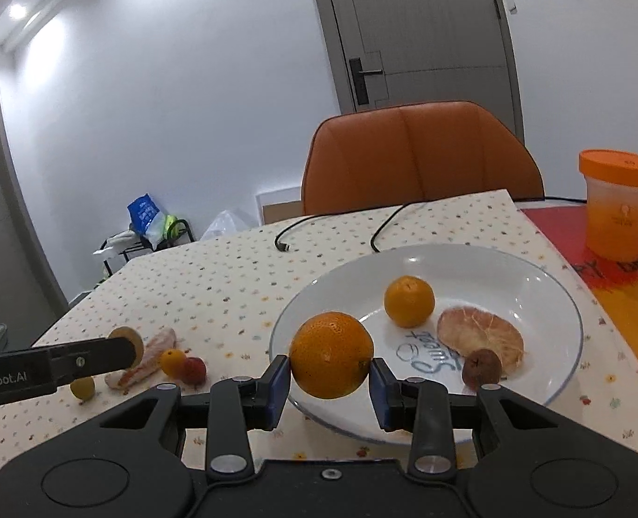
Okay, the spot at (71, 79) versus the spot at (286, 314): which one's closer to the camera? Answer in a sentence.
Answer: The spot at (286, 314) is nearer.
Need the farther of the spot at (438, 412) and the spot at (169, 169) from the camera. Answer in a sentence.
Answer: The spot at (169, 169) is the farther one.
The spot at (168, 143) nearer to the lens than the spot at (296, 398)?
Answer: No
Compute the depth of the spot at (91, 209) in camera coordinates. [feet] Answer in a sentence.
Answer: I'd estimate 6.8 feet.
